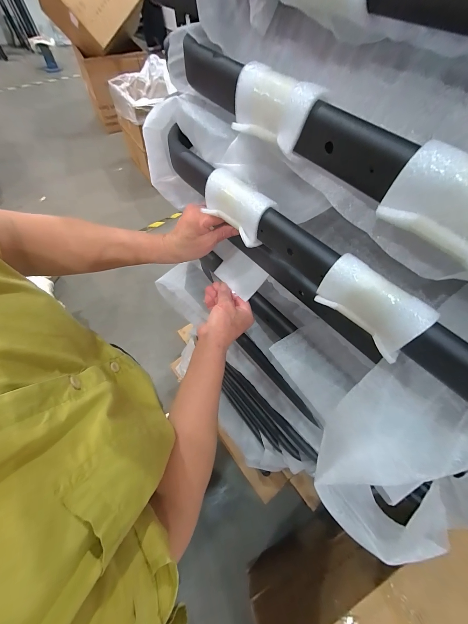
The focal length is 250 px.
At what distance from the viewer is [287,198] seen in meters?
0.30

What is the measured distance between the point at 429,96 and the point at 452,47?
2.5 cm

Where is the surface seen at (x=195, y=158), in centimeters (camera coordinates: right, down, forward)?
(-4.7, -18.5, 29.7)

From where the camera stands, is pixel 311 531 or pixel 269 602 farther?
pixel 311 531

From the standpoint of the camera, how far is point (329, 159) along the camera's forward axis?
0.648 ft

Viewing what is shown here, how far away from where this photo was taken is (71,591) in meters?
0.14

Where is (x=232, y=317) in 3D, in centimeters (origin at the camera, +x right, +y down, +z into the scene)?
(-0.2, 0.7, 34.5)

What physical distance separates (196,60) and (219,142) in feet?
0.28

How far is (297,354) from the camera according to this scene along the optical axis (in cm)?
33.3

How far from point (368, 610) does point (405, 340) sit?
2.188 feet

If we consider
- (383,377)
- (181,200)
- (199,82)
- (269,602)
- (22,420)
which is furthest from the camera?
(269,602)

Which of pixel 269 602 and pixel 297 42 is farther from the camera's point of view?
pixel 269 602

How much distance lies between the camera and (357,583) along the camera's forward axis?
0.54m

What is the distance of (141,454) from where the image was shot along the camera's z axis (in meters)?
0.21

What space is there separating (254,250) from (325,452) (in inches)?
10.14

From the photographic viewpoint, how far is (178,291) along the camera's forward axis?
561 mm

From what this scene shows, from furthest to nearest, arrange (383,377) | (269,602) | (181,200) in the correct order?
(269,602)
(181,200)
(383,377)

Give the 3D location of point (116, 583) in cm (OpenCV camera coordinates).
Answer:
(-8.2, 19.0, 17.2)

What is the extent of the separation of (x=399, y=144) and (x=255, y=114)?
133 millimetres

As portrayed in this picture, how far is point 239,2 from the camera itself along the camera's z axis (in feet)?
0.84

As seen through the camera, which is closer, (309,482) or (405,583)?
(405,583)

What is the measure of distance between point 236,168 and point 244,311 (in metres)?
0.19

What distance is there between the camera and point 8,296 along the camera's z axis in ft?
0.67
